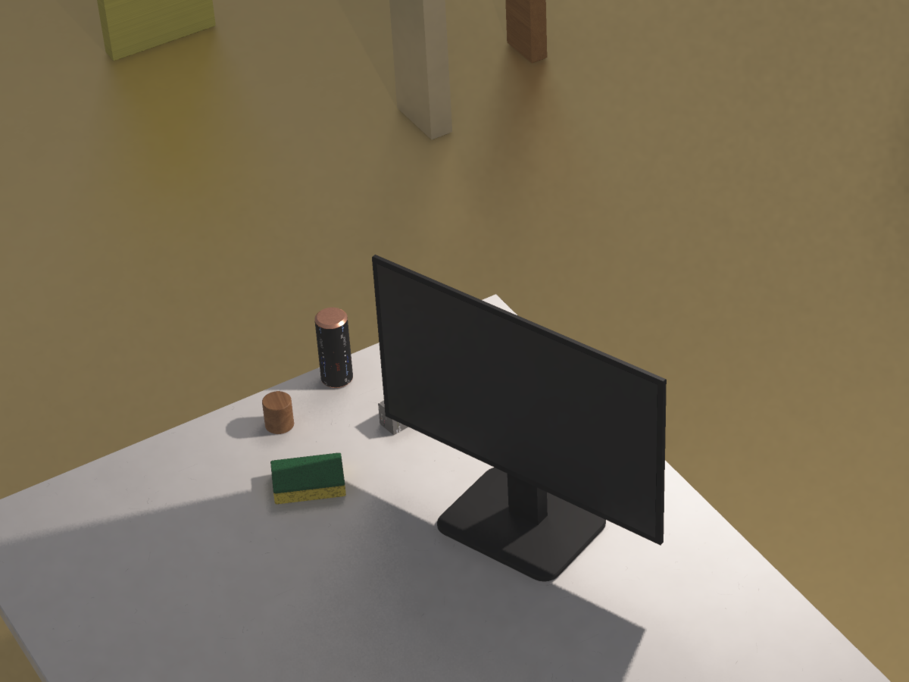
Is the can at x=333, y=347 less than 2 metres from the camera? Return a boolean.
false

From the camera, how far is the monitor at x=523, y=423? Round it.
3.4 metres

How much distance separates the camera from the sponge at x=307, y=478? Round it.
3.6 metres

Give me the depth of the cylinder at x=278, y=412. Round it.
3.7 metres

How much further from the camera does the spot at pixel x=870, y=469 appear to be than the spot at pixel x=543, y=473? Round it.
1.4 metres

Please tell me the depth of the spot at pixel x=163, y=246 as seen from the camera. Round it.
5.5 metres

I'd like the distance from the camera to the spot at pixel x=607, y=405. Round it.
3.3 metres

How much distance separates the camera from the spot at pixel x=532, y=374? Round it.
3.3 metres

